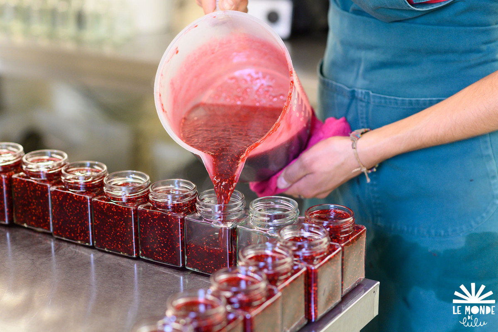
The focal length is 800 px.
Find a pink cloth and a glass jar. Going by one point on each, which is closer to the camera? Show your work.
Pink cloth: pixel (314, 137), depth ≈ 102.6 cm
Glass jar: pixel (316, 265), depth ≈ 80.0 cm
Depths: 80.0 < 102.6
Answer: glass jar
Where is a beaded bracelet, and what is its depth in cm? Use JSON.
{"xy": [354, 141], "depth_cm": 99.6}
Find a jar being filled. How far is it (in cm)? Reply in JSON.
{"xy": [213, 232], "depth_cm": 88.6}
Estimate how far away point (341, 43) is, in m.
1.09
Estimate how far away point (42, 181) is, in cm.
98.6
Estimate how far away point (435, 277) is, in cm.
103.0
